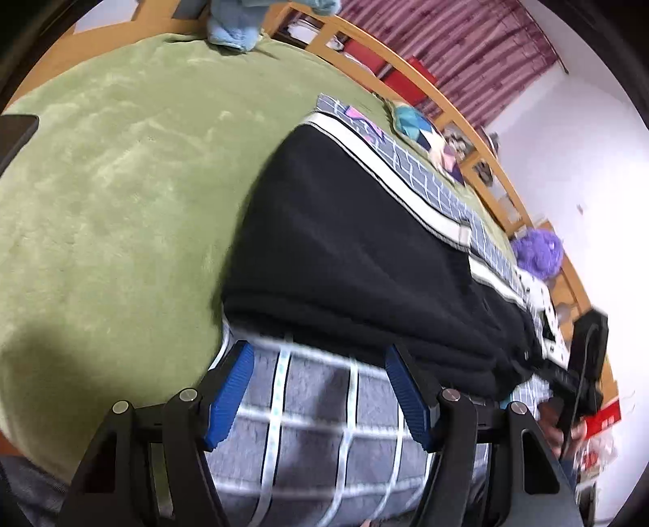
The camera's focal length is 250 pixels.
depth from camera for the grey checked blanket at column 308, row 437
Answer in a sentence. Measured from the camera, the grey checked blanket at column 308, row 437 is 10.4 centimeters away.
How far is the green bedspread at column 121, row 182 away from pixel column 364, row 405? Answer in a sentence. The distance from the green bedspread at column 121, row 182 to pixel column 364, row 405 is 19.6 centimeters.
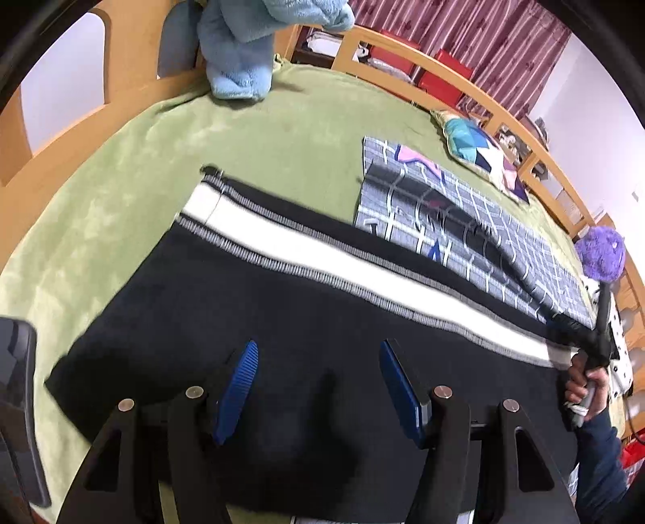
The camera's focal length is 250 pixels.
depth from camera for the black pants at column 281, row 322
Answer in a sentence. Measured from the camera, the black pants at column 281, row 322 is 16.0 centimeters away.
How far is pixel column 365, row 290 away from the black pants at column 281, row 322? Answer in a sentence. The distance from pixel column 365, row 290 to the black pants at column 281, row 322 is 7.2 centimeters.
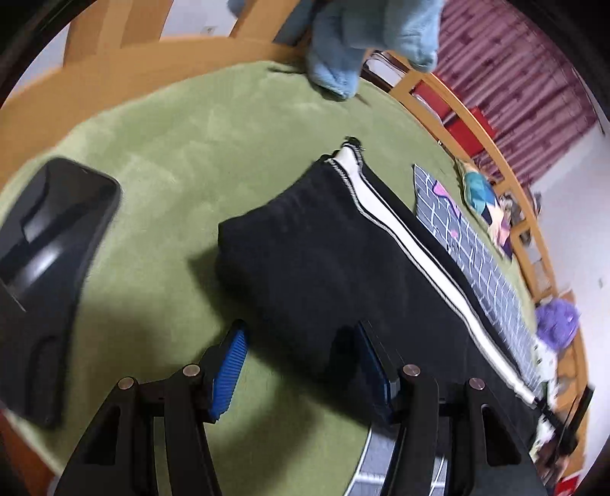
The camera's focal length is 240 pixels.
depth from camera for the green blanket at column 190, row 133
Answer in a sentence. Measured from the camera, the green blanket at column 190, row 133 is 15.9 centimeters away.
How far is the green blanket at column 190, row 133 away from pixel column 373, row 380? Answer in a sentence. The distance from the green blanket at column 190, row 133 to pixel column 373, row 380 is 21.3 centimeters.
